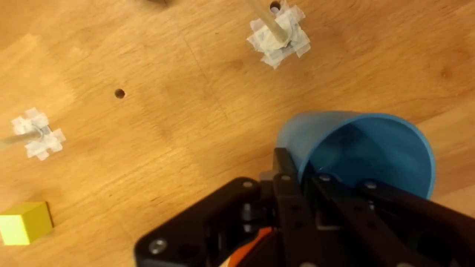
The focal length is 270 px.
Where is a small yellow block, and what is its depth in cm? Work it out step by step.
Position in the image: (25, 221)
Edges: (19, 204), (30, 243)
Size in pixels = √((30 − 19)² + (243 − 204)²) = 41 px
True size ≈ 4.3 cm
Distance from the camera = focal length × true size ÷ size in pixels = 270 × 4.3 ÷ 41 = 28.3 cm
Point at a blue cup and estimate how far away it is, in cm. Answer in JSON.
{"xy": [358, 147], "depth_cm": 20.5}
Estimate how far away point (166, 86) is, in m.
0.249
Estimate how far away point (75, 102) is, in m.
0.260
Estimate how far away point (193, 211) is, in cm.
10.2
